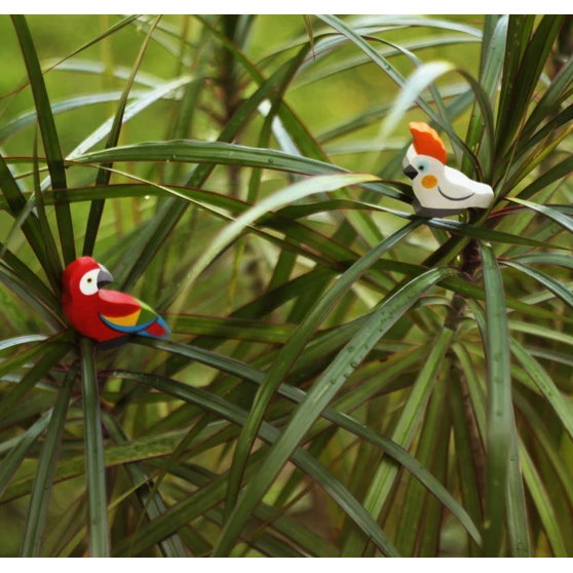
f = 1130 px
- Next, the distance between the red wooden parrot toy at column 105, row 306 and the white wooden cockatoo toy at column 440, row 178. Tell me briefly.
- ~0.236 m
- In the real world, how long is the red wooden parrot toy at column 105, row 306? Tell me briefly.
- It measures roughly 0.081 m.
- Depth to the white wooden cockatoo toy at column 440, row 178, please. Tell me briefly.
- It's 0.711 m away.
